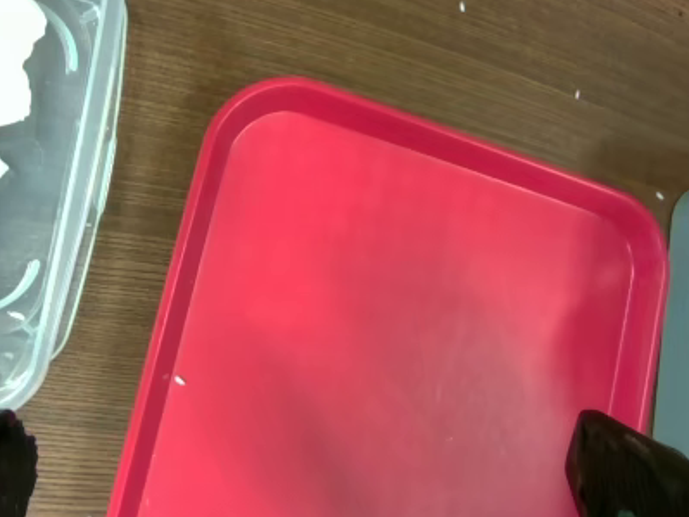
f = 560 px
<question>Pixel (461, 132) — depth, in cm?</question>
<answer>31.7</answer>
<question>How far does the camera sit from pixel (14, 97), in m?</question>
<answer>0.229</answer>
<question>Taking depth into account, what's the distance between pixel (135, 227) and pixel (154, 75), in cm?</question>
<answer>7.7</answer>
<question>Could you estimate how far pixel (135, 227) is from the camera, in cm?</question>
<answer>26.7</answer>
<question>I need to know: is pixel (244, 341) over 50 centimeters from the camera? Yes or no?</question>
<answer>no</answer>
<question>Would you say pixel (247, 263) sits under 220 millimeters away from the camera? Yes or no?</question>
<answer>no</answer>
